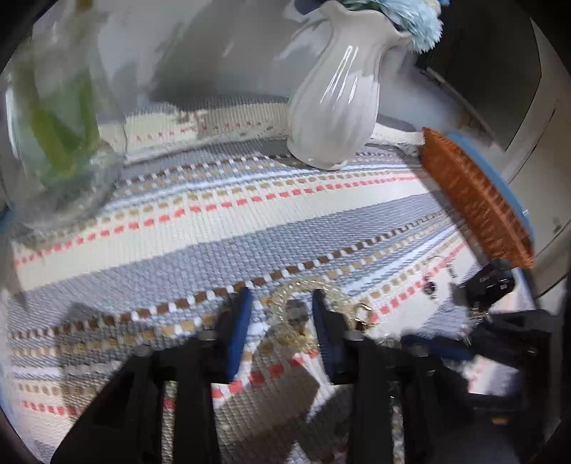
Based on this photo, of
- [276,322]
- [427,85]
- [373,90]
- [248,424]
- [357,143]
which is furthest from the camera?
[427,85]

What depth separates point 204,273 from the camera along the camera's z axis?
0.13 meters

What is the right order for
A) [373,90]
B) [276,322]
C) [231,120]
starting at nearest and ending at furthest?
[276,322] → [373,90] → [231,120]

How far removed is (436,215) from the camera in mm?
239

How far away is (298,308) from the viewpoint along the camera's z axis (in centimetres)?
13.1

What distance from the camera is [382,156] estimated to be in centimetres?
29.2

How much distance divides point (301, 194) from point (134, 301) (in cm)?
15.7

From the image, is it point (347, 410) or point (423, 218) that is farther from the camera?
point (423, 218)

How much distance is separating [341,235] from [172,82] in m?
0.28

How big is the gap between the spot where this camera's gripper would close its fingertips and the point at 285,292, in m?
0.005

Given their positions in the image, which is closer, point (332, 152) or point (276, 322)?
point (276, 322)

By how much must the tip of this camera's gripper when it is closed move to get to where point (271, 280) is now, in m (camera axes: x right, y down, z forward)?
(-0.008, -0.007, 0.008)

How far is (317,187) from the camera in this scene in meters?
0.20

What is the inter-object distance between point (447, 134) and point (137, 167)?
772 millimetres

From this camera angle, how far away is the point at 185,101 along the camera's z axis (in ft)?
0.69

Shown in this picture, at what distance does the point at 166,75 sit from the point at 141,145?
0.384 ft

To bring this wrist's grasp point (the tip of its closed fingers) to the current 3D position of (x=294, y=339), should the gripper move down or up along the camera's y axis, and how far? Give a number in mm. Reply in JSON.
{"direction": "down", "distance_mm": 25}

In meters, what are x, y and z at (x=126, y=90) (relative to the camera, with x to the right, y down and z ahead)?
(-0.204, -0.192, 0.179)

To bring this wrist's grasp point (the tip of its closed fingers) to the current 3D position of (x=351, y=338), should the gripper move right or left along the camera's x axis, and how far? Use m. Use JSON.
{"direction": "right", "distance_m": 0.026}

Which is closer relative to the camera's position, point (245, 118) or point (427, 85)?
point (245, 118)

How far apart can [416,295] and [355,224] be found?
3.28 inches

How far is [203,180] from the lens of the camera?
0.579 feet

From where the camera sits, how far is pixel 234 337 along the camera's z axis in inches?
3.17

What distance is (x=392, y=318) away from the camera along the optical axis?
140mm

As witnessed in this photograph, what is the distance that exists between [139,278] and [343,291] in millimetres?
136

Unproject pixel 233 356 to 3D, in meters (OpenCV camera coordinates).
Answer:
(-0.020, 0.046, 0.075)

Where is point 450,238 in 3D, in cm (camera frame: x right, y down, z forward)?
(21.0, 0.2, 21.9)
